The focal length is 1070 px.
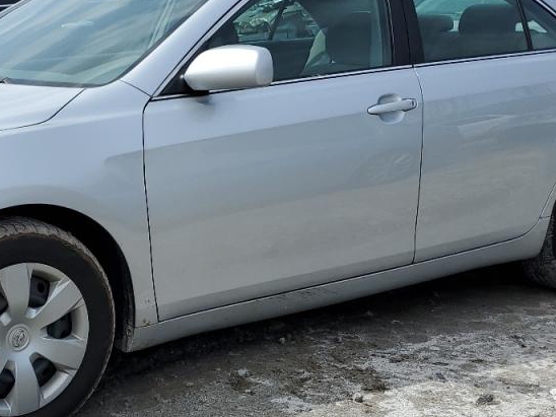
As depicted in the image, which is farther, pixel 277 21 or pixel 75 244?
pixel 277 21

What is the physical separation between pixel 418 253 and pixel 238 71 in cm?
130

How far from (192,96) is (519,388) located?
163 centimetres

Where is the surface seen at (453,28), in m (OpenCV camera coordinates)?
(0.73, -0.76, 4.68)

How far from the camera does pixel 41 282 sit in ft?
11.1

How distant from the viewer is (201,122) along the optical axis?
3721 mm

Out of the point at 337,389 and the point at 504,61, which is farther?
the point at 504,61

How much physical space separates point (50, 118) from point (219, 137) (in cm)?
62

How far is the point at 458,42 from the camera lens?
184 inches

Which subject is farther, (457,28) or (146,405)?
(457,28)

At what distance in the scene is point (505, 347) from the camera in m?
4.56

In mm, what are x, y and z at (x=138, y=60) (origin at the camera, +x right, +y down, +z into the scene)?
(-493, -526, 3751)

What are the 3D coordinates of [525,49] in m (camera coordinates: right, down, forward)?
(1.08, -0.71, 4.93)

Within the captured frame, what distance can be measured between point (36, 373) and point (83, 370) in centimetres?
17

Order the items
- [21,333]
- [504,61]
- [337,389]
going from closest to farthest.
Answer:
1. [21,333]
2. [337,389]
3. [504,61]

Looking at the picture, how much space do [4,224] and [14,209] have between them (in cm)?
7

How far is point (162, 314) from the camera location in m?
3.71

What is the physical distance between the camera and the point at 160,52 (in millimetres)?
3761

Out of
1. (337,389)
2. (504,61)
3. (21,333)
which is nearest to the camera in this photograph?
(21,333)

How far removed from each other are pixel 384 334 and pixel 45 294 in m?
1.78

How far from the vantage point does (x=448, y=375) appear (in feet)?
13.8

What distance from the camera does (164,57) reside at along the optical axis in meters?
3.75

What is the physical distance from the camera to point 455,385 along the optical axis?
4.12m
